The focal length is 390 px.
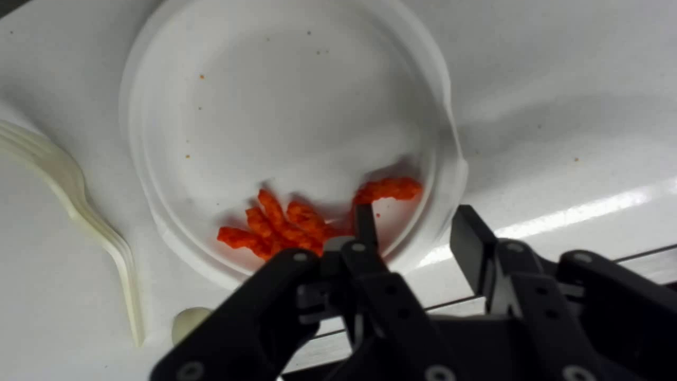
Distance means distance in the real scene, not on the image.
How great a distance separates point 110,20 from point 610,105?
21.1 cm

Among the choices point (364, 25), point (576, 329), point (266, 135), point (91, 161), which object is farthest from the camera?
point (91, 161)

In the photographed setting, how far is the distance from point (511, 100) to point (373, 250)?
0.088 meters

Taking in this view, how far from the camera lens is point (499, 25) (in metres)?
0.149

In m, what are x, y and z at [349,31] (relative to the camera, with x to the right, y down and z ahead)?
(0.003, -0.064, 0.154)

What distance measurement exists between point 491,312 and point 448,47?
3.97 inches

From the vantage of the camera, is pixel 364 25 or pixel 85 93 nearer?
pixel 364 25

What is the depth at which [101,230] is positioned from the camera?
198mm

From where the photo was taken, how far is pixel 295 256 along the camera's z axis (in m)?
0.119

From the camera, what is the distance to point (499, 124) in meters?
0.162

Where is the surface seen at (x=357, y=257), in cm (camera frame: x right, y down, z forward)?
(0.5, 2.1, 12.1)

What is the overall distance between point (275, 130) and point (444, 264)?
0.333 ft

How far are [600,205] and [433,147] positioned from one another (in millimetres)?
77

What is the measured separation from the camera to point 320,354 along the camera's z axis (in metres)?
0.216

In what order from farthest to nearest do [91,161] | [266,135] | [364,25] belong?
[91,161] → [266,135] → [364,25]

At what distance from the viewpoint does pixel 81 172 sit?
0.195 m

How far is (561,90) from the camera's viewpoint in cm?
15.5

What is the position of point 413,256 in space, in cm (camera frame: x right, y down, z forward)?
(3.3, 2.9, 17.6)

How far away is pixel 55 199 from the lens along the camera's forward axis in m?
0.205

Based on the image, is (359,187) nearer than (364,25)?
No

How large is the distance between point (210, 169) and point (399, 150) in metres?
0.088

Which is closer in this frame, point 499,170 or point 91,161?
point 499,170

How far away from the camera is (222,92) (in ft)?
0.554
